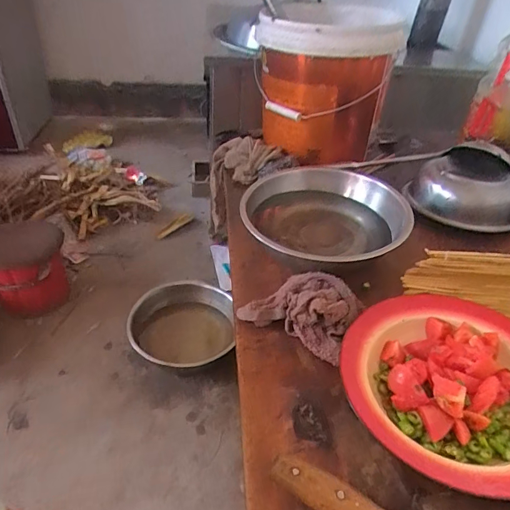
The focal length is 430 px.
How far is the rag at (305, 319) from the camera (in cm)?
51.6
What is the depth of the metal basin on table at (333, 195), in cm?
59.3
